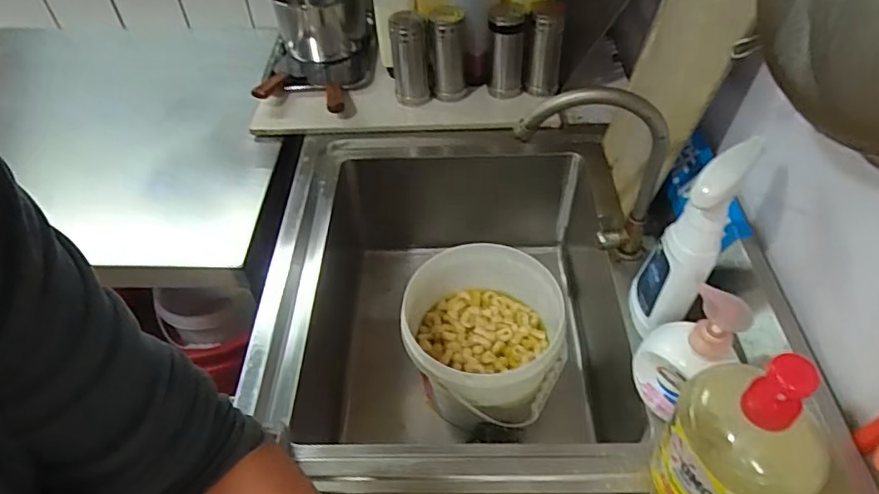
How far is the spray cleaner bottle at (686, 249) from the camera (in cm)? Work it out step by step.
Edges: (759, 137), (639, 336)
Real size ≈ 26.6 cm
Size in pixels = √((759 − 639)² + (336 − 137)²) = 232 px
Focal length ≈ 550 px
Distance = focal length × real size / size in pixels = 550 × 26.6 / 232 = 63.1 cm
